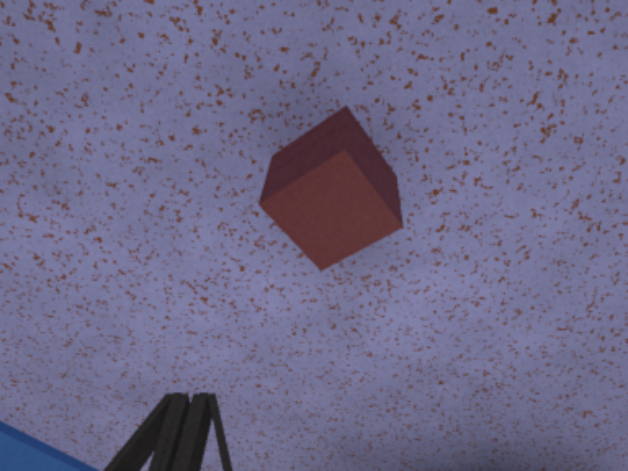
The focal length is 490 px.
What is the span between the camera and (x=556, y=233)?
0.186 meters

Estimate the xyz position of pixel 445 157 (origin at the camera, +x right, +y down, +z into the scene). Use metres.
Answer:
(0.046, -0.027, 0.171)

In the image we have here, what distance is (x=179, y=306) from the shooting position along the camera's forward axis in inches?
8.78

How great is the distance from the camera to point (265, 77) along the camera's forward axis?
0.159m

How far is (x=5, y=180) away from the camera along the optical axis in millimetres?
190

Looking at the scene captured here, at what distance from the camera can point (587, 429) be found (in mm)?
260

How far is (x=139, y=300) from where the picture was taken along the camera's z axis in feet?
0.729

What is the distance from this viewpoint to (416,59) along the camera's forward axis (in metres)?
0.153

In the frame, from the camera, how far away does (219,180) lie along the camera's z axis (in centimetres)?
18.3

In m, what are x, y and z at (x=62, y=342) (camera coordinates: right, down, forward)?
(-0.122, 0.053, 0.243)
